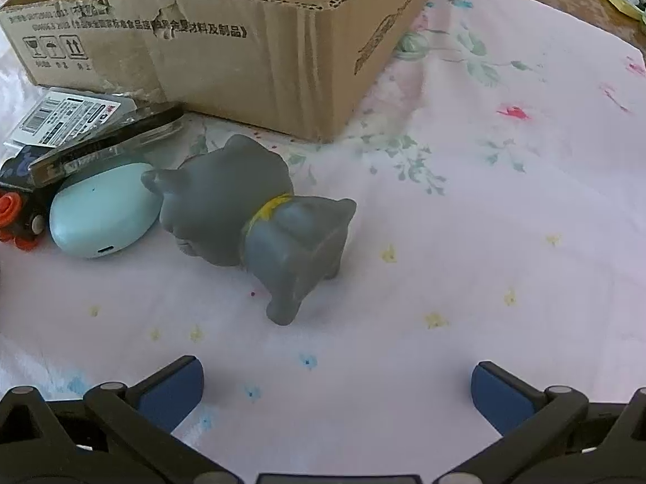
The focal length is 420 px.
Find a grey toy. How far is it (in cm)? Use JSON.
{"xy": [230, 210], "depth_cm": 13.8}
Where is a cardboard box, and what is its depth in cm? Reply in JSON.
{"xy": [276, 54], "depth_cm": 14.8}
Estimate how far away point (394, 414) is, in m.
0.143
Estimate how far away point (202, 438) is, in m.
0.137
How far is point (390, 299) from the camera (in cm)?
16.3
